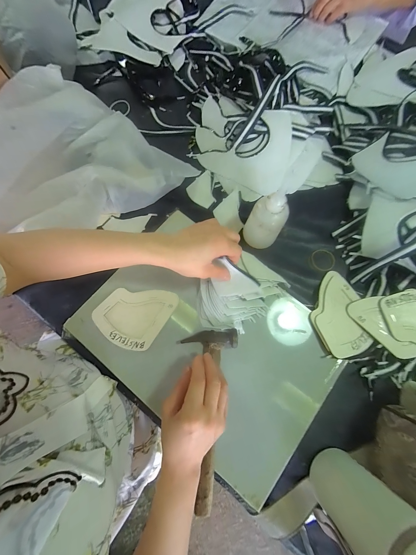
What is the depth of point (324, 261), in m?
0.414
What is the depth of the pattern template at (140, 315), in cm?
35.8
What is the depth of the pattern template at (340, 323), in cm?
37.2
